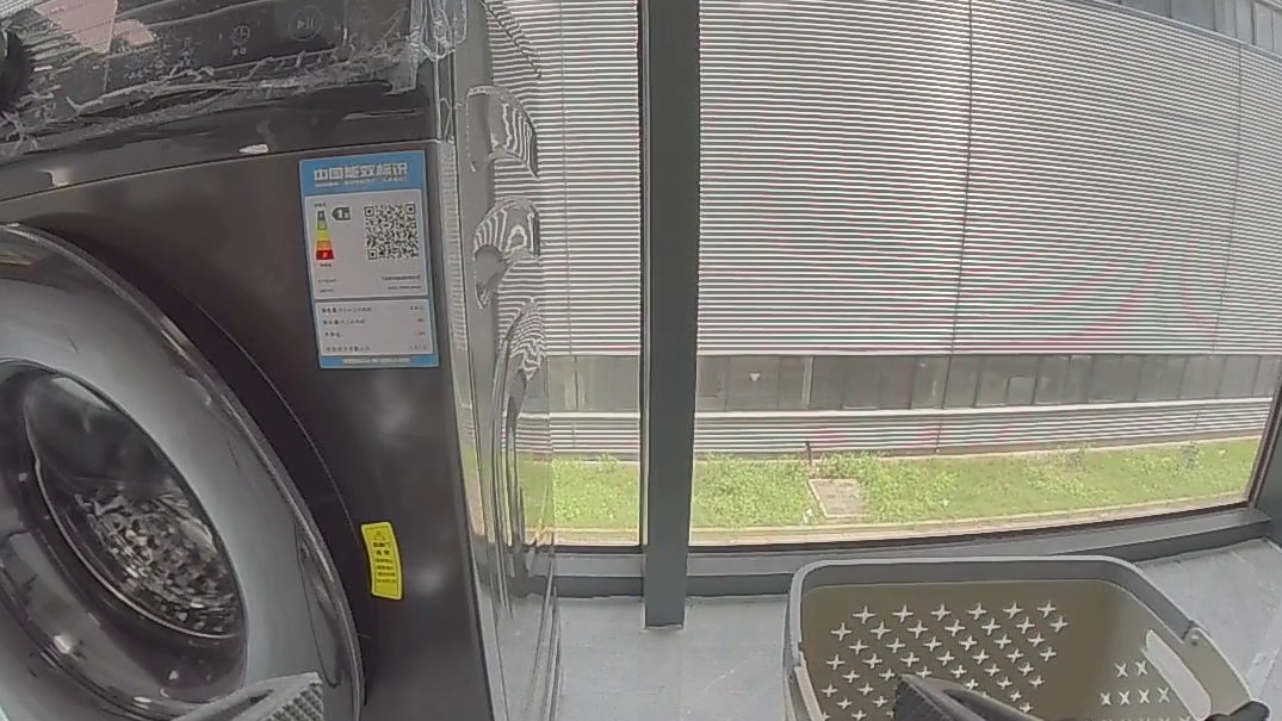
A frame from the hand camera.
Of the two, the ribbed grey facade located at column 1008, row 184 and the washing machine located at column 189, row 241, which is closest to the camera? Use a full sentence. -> Of the ribbed grey facade located at column 1008, row 184 and the washing machine located at column 189, row 241, the one in front from the camera's view is the washing machine.
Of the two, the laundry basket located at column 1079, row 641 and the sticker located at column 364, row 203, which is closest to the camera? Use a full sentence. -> Of the laundry basket located at column 1079, row 641 and the sticker located at column 364, row 203, the one in front from the camera's view is the sticker.
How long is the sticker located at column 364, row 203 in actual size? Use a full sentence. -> Based on the photo, the length of the sticker located at column 364, row 203 is estimated at 0.107 metres.
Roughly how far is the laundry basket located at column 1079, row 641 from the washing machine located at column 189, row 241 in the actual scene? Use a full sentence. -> In the real scene, the laundry basket located at column 1079, row 641 and the washing machine located at column 189, row 241 are separated by 0.834 metres, point to point.
